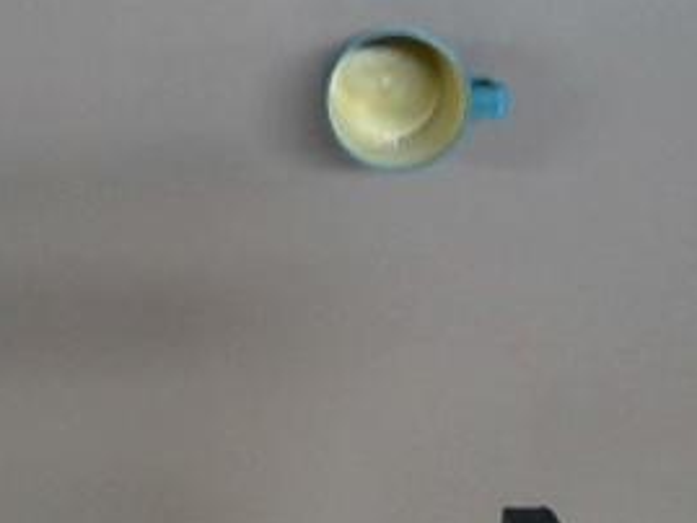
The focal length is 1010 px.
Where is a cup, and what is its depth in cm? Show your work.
Pixel: (402, 97)
Edges: (338, 137), (457, 58)
Size in pixels = √((457 − 338)² + (137 − 58)²) = 143 px
Real size ≈ 9.2 cm
Depth = focal length × real size ÷ size in pixels = 1010 × 9.2 ÷ 143 = 65.0 cm
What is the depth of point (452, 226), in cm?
66.7
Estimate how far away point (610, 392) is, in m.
0.681
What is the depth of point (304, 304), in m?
0.680
